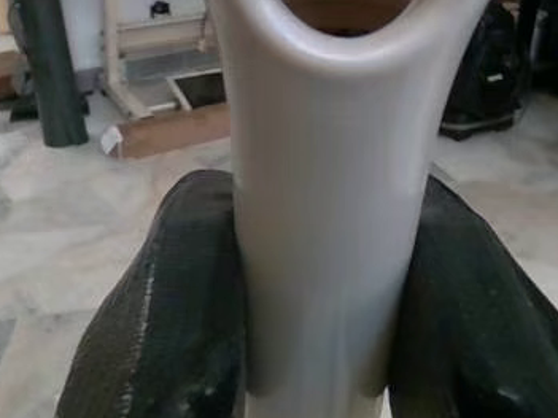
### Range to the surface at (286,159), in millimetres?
62 mm

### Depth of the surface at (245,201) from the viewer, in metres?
0.07 m

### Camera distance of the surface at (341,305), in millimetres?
72 mm

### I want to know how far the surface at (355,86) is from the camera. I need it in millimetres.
57 mm

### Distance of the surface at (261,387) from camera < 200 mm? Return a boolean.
True

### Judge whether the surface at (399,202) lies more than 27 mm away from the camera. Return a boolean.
True

